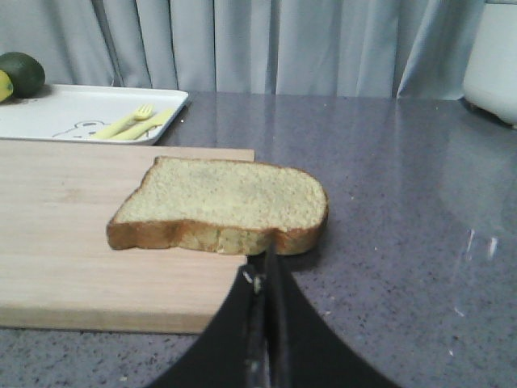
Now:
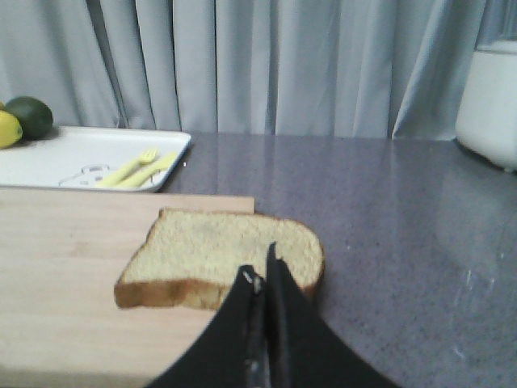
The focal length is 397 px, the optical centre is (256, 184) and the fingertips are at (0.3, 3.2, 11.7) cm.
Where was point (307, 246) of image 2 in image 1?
[309, 192]
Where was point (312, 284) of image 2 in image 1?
[315, 226]
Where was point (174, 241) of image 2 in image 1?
[170, 186]
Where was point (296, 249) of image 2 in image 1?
[299, 194]
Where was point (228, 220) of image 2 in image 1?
[226, 167]
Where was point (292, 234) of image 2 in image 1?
[293, 180]
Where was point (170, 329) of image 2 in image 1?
[165, 268]
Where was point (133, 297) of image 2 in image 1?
[127, 238]
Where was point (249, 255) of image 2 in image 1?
[249, 199]
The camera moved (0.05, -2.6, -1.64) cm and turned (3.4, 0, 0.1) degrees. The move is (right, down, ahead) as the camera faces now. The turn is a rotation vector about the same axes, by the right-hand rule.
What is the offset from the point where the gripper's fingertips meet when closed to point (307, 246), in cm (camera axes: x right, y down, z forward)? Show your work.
Match in image 1: (309, 192)
Lens distortion: small
Corrected for the turn = (309, 192) rotated by (-3.4, 0, -0.1) degrees = (309, 216)
Parallax in y = 216 - 246 = -30 px
Pixels from centre = 216 - 184 = 32 px
Depth = (focal length * move down - pixels from centre * move ahead) / parallax = (397 * (-2.6) - 32 * (-1.64)) / (-30) = (-1032.2 - (-52.48)) / (-30) = -979.72 / (-30) = 32.7 cm
Right of the camera = (x - centre x) * depth / focal length = (307 - 256) * 32.7 / 397 = 4.2 cm
Down from the camera = (y - centre y) * depth / focal length = (246 - 184) * 32.7 / 397 = 5.1 cm
Offset = (right, down, depth) - fingertips = (4.2, 5.1, 32.7) - (0.3, 3.2, 11.7) = (3.9, 1.9, 21.0) cm
Would the fingertips close on that exact spot? no
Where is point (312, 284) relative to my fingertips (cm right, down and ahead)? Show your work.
Match in image 1: (315, 226)
Lens distortion: small
Corrected for the turn = (315, 226) rotated by (-3.4, 0, -0.1) degrees = (316, 250)
Parallax in y = 250 - 284 = -34 px
Pixels from centre = 250 - 184 = 66 px
Depth = (focal length * move down - pixels from centre * move ahead) / parallax = (397 * (-2.6) - 66 * (-1.64)) / (-34) = (-1032.2 - (-108.24)) / (-34) = -923.96 / (-34) = 27.2 cm
Right of the camera = (x - centre x) * depth / focal length = (312 - 256) * 27.2 / 397 = 3.8 cm
Down from the camera = (y - centre y) * depth / focal length = (284 - 184) * 27.2 / 397 = 6.9 cm
Offset = (right, down, depth) - fingertips = (3.8, 6.9, 27.2) - (0.3, 3.2, 11.7) = (3.5, 3.7, 15.5) cm
Would the fingertips close on that exact spot? no
